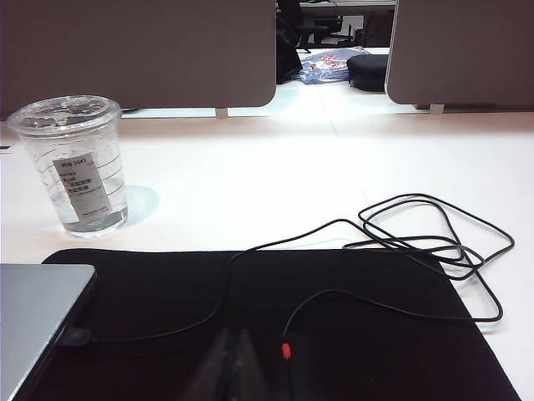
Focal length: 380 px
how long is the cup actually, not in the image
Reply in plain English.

Probably 13.7 cm.

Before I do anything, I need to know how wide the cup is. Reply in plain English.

Just about 7.7 cm.

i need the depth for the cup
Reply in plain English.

Its depth is about 32.9 cm.

